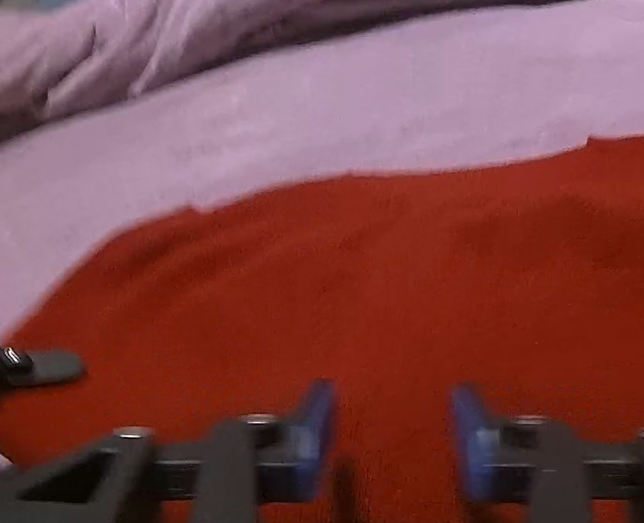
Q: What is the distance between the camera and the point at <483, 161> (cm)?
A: around 35.9 cm
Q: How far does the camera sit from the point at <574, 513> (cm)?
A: around 6.3 cm
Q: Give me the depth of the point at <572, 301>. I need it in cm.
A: around 18.6 cm
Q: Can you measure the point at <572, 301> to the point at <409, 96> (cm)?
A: around 34.3 cm
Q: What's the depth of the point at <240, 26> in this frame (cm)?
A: around 77.4 cm
